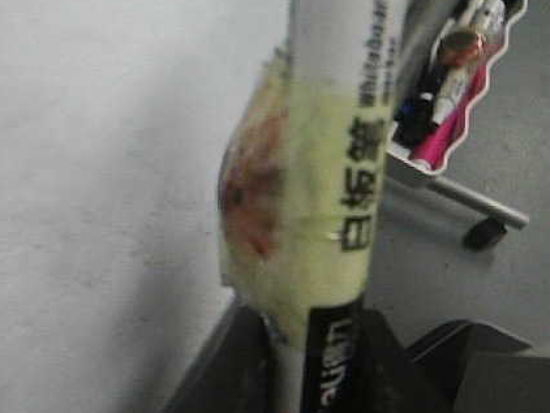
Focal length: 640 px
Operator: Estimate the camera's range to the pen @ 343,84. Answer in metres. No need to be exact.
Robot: I'd estimate 0.07 metres.
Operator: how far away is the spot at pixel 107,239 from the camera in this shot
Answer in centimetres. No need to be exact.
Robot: Close to 15 centimetres.
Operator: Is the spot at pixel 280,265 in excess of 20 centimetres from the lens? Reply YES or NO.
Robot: NO
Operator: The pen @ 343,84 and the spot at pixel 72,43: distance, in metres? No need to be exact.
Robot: Roughly 0.08 metres.
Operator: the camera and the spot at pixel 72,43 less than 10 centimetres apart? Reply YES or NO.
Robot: NO
